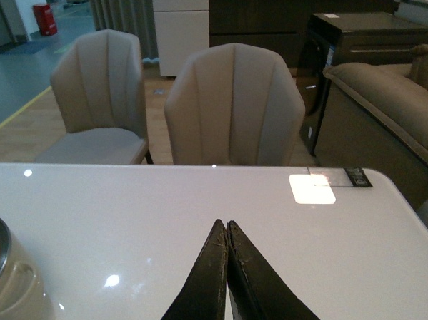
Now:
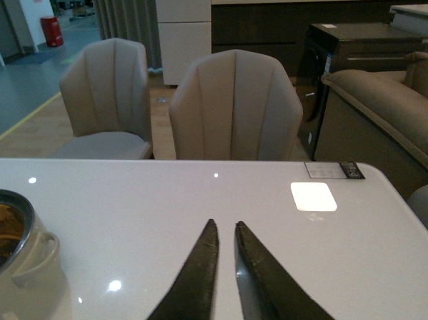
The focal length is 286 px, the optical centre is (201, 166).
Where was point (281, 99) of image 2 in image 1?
[283, 97]
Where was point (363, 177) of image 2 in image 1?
[370, 185]
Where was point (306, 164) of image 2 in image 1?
[309, 169]
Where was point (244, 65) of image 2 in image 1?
[244, 60]
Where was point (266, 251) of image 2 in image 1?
on the gripper
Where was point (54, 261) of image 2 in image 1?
[33, 294]
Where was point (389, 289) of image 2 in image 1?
[401, 313]
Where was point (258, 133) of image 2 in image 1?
[258, 132]
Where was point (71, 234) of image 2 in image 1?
[58, 249]
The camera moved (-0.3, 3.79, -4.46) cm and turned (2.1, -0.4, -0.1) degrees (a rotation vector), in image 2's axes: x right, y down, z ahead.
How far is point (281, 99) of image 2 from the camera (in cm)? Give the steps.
Same point in image 1: (283, 97)
Lens distortion: small
Corrected for the turn = (283, 97) rotated by (-2.1, 0.4, 0.1) degrees = (285, 108)
Disparity in y = 108 - 99 = 9 px, too small to triangulate
Estimated depth ~ 96.6 cm
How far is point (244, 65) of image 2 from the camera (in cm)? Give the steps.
Same point in image 1: (244, 60)
Lens distortion: small
Corrected for the turn = (244, 60) rotated by (-2.1, 0.4, 0.1) degrees = (246, 72)
Disparity in y = 72 - 65 = 7 px, too small to triangulate
Estimated depth ~ 98.8 cm
